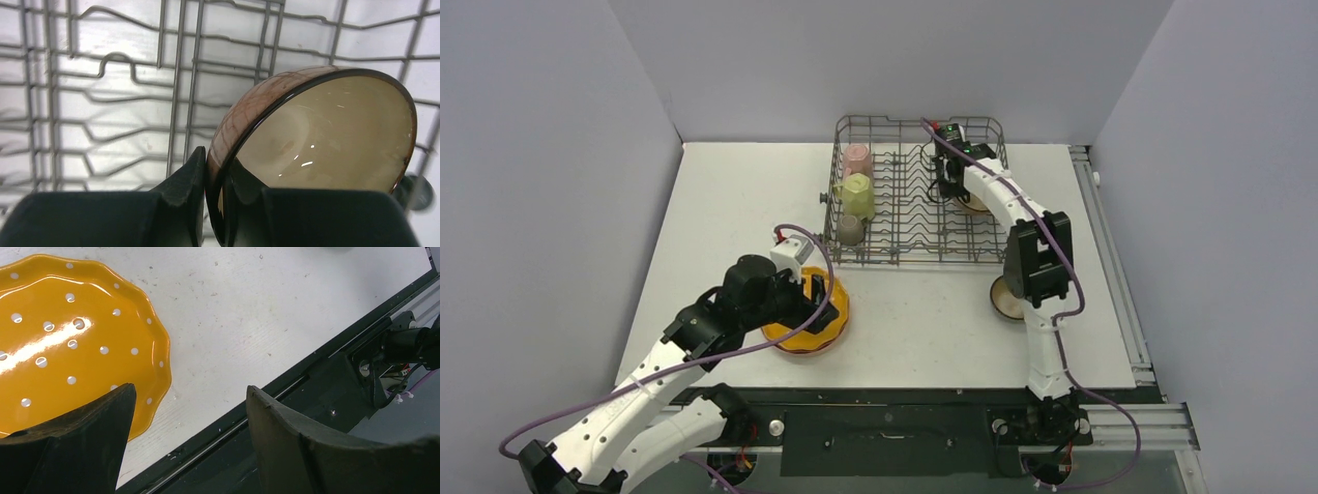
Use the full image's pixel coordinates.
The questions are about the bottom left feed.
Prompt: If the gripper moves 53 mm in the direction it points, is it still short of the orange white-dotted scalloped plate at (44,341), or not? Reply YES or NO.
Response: YES

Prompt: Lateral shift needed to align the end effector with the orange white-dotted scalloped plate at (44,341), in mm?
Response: Left by 139 mm

